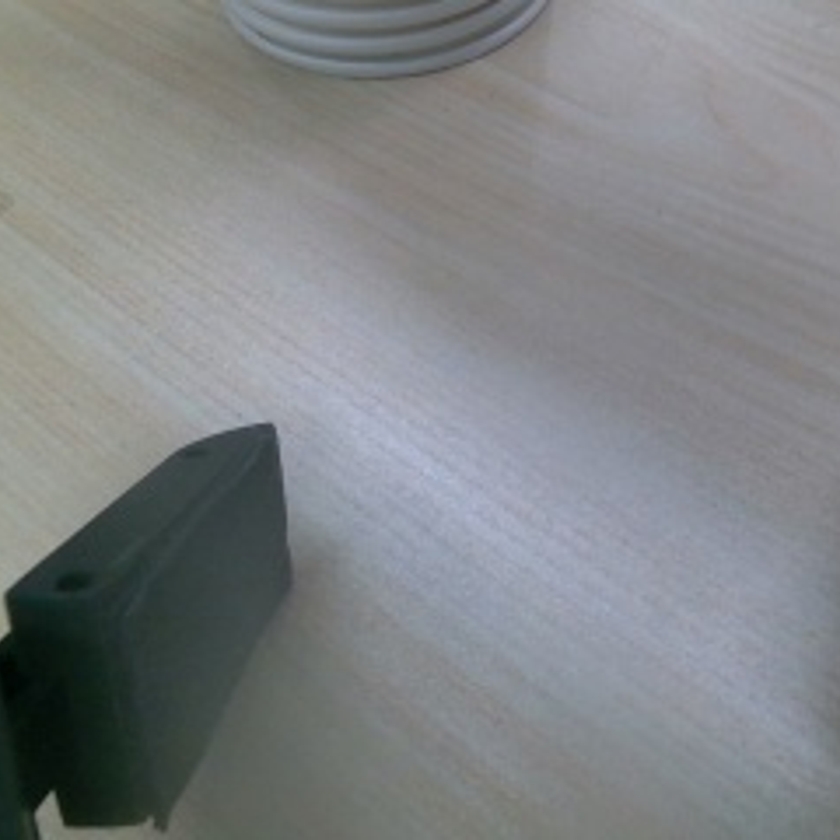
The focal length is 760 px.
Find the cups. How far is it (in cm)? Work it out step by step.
Pixel: (379, 36)
Endpoints: (246, 38), (512, 38)
Size in the image = 512 - 246 = 266 px
Real size ≈ 5.3 cm
Depth = focal length × real size / size in the image = 760 × 5.3 / 266 = 15.1 cm
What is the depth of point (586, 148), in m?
0.138
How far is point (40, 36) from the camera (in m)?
0.155
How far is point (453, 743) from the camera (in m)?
0.091
